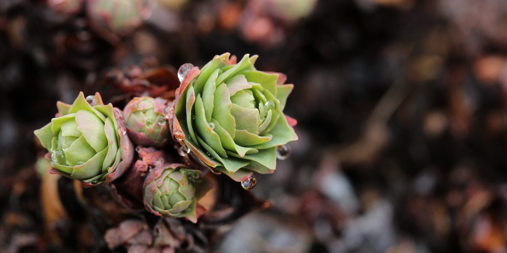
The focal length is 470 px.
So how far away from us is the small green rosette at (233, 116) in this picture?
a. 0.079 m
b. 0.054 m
b
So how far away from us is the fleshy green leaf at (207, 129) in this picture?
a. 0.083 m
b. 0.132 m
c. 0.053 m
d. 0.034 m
c
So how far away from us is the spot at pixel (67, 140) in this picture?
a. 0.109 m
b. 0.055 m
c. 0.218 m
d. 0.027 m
b
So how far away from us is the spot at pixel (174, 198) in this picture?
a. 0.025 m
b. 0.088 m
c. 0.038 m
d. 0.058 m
d
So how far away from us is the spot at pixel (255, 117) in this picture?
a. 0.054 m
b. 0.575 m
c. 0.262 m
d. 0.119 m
a
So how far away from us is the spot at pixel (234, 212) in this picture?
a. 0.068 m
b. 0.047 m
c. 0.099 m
a
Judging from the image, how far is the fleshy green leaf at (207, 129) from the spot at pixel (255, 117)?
0.006 m
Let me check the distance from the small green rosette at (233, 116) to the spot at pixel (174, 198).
0.013 m
